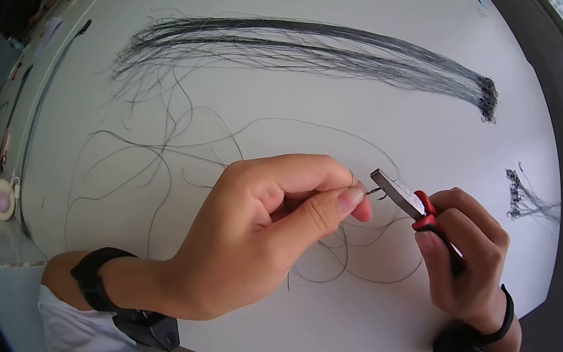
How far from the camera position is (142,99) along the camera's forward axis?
189 mm

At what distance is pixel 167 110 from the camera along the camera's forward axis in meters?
0.186

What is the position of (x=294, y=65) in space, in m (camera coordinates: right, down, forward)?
(0.011, -0.106, 0.191)

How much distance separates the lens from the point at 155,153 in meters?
0.179

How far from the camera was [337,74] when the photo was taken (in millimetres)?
189

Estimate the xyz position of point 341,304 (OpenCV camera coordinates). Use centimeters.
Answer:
(4.8, 10.8, 15.6)

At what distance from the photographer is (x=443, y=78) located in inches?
7.43

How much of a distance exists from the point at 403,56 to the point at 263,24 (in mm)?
162

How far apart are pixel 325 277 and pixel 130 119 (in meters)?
0.242

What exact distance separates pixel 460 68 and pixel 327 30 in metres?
0.190

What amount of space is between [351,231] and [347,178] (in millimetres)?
79

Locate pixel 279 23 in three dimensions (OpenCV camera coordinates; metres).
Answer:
(-0.006, -0.170, 0.200)

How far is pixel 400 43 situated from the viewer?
0.648ft

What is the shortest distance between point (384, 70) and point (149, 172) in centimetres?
25.1

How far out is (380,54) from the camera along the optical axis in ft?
0.634

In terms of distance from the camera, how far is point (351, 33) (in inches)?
7.79

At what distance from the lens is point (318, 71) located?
0.186 meters

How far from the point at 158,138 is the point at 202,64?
0.284ft
